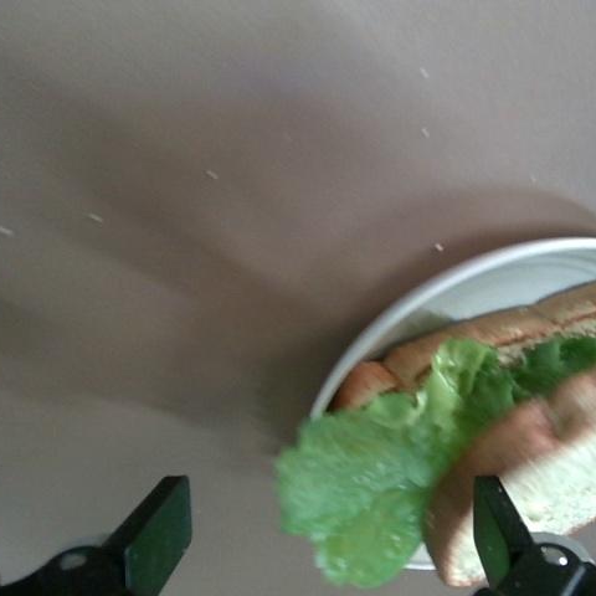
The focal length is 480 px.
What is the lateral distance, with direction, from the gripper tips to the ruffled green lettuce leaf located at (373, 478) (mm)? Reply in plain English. The side-to-side move that centers the gripper on the ruffled green lettuce leaf located at (373, 478) is 14 millimetres right.
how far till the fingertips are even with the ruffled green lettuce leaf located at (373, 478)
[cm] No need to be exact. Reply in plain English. The ruffled green lettuce leaf located at (373, 478) lies ahead of the gripper tips, along the gripper axis, by 1 centimetre.
